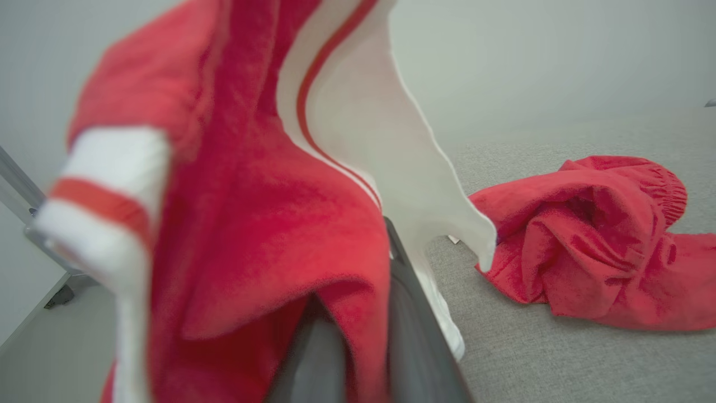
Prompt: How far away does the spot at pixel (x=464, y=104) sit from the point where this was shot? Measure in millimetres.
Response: 697 mm

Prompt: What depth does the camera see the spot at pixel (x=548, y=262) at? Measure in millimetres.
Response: 207 mm

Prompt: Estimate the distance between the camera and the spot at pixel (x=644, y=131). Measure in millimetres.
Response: 376 mm

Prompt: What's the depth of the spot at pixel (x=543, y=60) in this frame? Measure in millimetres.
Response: 642 mm

